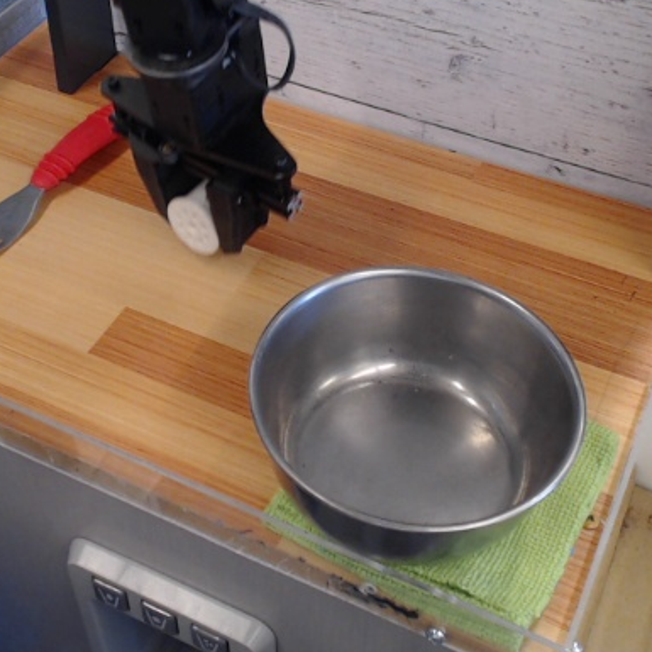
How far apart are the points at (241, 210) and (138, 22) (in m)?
0.09
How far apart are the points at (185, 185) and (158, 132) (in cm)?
3.7
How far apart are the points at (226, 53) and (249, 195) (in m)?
0.07
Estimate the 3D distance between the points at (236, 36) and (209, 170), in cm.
6.5
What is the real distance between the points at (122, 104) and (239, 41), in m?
0.07
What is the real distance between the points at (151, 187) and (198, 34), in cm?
10.7
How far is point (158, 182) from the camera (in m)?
0.46
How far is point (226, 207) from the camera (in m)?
0.44
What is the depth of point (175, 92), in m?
0.40
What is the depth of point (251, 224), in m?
0.47
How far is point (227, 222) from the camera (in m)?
0.45
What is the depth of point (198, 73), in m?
0.39
